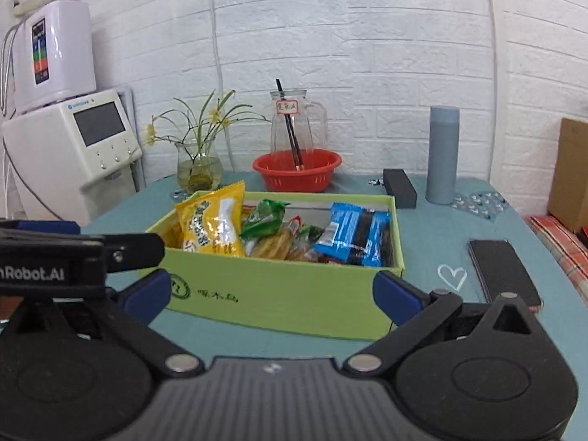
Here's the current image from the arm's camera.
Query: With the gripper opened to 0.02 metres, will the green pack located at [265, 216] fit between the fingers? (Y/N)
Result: N
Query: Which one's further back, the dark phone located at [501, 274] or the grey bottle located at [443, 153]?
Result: Comparing the dark phone located at [501, 274] with the grey bottle located at [443, 153], the object at greater depth is the grey bottle.
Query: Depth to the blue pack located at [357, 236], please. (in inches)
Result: Relative to the camera, the blue pack located at [357, 236] sits at a depth of 12.4 inches.
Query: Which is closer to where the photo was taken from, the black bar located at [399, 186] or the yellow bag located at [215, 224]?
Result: Between the black bar located at [399, 186] and the yellow bag located at [215, 224], the lens is nearest to the yellow bag.
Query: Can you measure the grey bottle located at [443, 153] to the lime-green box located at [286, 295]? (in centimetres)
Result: The real-world distance between the grey bottle located at [443, 153] and the lime-green box located at [286, 295] is approximately 43.3 centimetres.
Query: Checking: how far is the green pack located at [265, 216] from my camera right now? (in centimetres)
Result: Measured from the camera, the green pack located at [265, 216] is 34.3 centimetres away.
